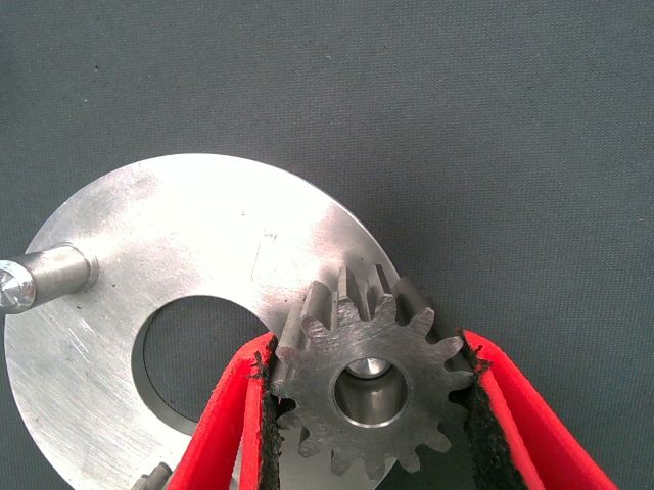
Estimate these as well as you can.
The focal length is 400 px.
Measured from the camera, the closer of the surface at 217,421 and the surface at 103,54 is the surface at 217,421.
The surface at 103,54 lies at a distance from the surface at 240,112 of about 43 mm.
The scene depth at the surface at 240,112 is 114 mm.
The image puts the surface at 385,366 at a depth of 88 mm.
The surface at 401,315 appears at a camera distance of 80 mm.
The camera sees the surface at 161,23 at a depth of 111 mm.
